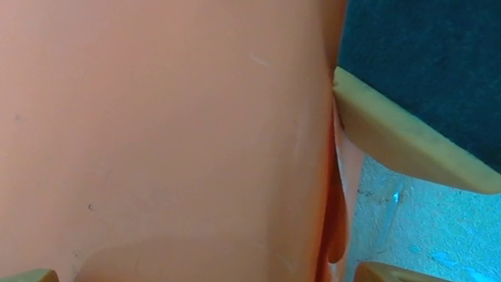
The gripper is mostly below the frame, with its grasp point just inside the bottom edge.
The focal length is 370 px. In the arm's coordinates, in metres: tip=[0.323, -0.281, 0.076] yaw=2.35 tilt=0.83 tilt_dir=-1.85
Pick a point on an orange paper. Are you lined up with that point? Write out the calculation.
Orange paper: at (138, 131)
Spot straight below the gripper: (203, 280)
Offset right in the image ≈ -0.012 m
Offset up in the image ≈ 0.038 m
Image right, in the arm's axes = (cos(yaw), sin(yaw)) = (cos(2.35), sin(2.35)) = (-0.703, 0.711)
Image up, in the arm's axes = (-sin(yaw), cos(yaw)) = (-0.711, -0.703)
Move = offset right × image right + offset up × image up = -0.012 × (-0.703, 0.711) + 0.038 × (-0.711, -0.703) = (-0.019, -0.035) m
New position = tip + move = (0.323, -0.281) + (-0.019, -0.035) = (0.304, -0.316) m
Length of the move = √((-0.019)² + (-0.035)²) = 0.040 m
Lined up (within 0.02 m)? 0.040 ≥ 0.02, so no
